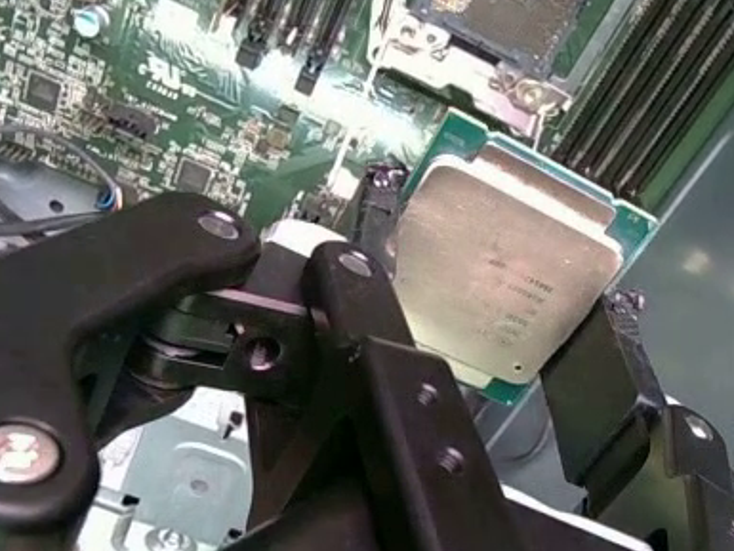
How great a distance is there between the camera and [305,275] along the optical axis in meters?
0.12

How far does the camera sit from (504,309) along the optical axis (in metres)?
0.15

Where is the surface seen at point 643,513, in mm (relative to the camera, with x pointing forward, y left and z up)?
(104, -40, -34)

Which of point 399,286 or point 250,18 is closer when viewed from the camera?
point 399,286

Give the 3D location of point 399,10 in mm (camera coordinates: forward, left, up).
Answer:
(251, -11, 87)

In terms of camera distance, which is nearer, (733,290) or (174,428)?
(733,290)

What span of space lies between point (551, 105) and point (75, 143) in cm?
17.5

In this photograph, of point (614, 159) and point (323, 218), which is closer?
point (614, 159)

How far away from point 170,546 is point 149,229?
0.22 meters

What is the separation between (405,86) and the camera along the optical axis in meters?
0.27

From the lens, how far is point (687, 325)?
0.24 meters

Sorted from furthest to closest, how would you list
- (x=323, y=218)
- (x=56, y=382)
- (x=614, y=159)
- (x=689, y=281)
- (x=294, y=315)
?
1. (x=323, y=218)
2. (x=614, y=159)
3. (x=689, y=281)
4. (x=294, y=315)
5. (x=56, y=382)

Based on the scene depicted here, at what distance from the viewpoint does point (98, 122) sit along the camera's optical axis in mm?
285

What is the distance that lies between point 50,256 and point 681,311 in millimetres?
210

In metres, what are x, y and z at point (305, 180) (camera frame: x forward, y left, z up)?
(0.291, 0.022, 0.036)

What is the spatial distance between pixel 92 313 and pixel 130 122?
0.22 meters

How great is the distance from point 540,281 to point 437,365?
0.06 meters

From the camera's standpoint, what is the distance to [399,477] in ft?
0.24

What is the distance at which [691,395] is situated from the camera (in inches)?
8.72

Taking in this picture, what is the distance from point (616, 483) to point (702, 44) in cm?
18.5

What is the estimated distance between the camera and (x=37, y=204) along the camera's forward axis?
0.32 m

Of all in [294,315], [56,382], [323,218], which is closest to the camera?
[56,382]

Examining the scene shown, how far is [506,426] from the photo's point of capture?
1.113 feet
